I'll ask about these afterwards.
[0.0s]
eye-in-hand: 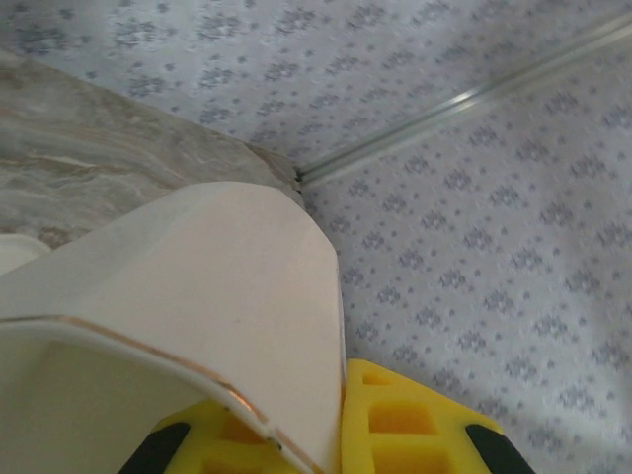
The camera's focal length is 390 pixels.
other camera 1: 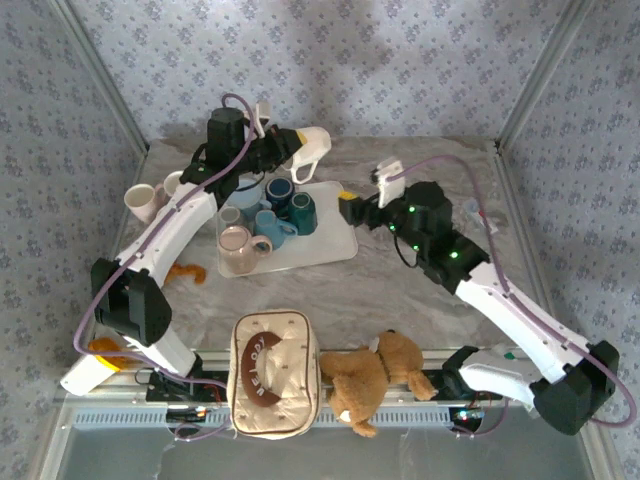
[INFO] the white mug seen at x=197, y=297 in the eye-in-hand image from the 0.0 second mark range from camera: 0.064 m
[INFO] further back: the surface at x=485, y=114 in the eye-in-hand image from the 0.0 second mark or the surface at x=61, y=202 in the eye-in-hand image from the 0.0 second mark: The surface at x=485, y=114 in the eye-in-hand image from the 0.0 second mark
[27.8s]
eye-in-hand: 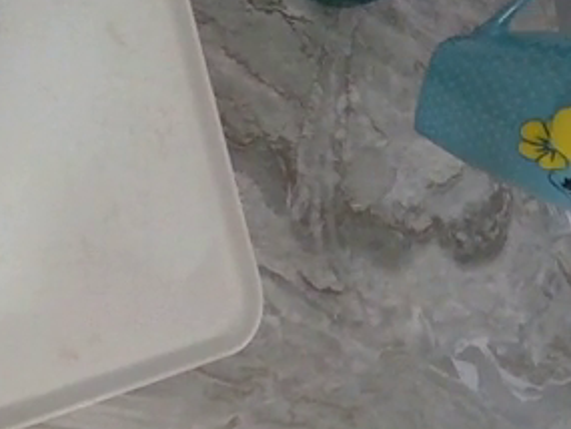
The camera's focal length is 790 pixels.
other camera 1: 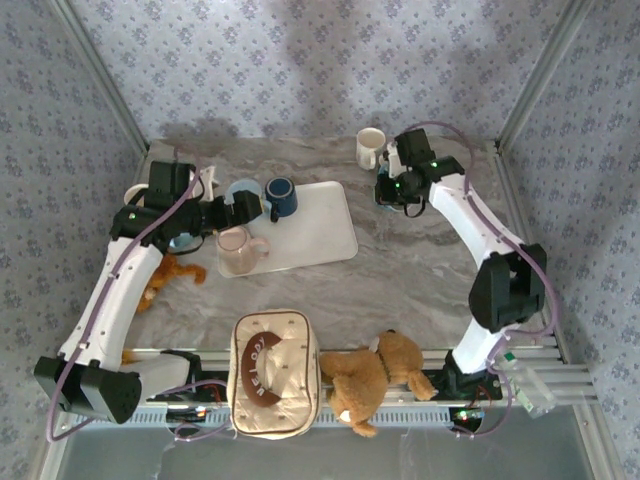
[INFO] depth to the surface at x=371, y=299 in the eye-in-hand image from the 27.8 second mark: 0.540 m
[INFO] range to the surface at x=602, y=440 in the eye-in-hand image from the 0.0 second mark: 0.592 m
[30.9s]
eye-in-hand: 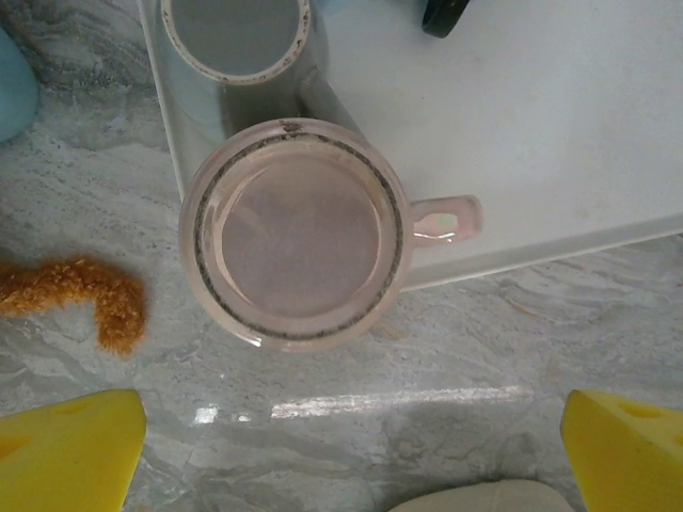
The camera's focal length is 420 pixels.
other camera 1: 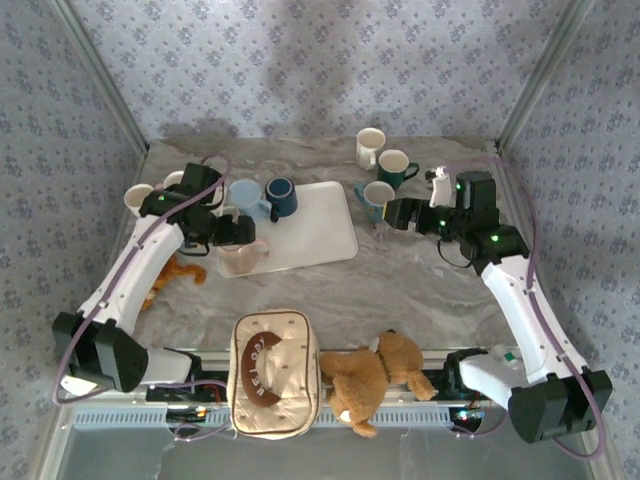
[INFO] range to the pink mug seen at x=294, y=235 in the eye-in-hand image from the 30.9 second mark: 0.144 m
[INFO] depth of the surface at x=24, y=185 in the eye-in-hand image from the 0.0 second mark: 0.358 m
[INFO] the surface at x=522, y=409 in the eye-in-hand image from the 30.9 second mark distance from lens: 0.300 m
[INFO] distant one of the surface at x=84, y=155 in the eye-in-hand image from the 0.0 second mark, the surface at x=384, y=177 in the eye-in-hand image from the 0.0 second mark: The surface at x=384, y=177 in the eye-in-hand image from the 0.0 second mark
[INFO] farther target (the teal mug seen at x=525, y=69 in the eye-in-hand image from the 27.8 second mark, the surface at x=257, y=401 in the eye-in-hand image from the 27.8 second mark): The surface at x=257, y=401 in the eye-in-hand image from the 27.8 second mark
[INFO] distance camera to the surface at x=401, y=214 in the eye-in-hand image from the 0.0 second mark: 0.775 m
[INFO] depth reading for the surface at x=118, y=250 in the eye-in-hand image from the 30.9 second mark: 0.249 m
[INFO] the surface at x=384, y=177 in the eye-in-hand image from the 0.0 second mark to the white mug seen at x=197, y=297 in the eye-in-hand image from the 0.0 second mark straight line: 0.759 m
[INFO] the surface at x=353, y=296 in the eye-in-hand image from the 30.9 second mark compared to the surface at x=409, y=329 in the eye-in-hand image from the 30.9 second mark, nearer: The surface at x=353, y=296 in the eye-in-hand image from the 30.9 second mark
